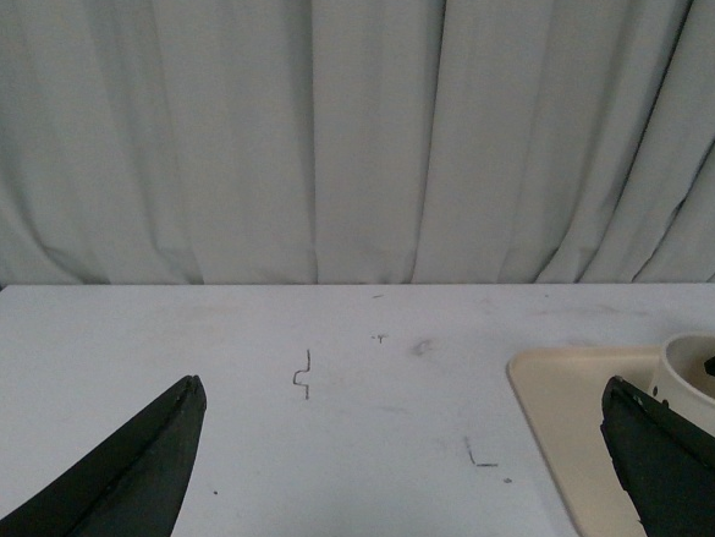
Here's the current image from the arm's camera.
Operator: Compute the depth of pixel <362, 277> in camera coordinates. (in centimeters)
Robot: 60.8 cm
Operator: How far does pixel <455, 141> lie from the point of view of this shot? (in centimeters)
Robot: 50.2 cm
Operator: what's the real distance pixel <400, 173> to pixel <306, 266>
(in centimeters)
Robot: 16.3 cm
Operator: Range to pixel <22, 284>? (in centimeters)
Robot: 61.3 cm
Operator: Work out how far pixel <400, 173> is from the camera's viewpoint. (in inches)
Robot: 20.5 in
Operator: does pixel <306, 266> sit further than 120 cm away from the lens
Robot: No
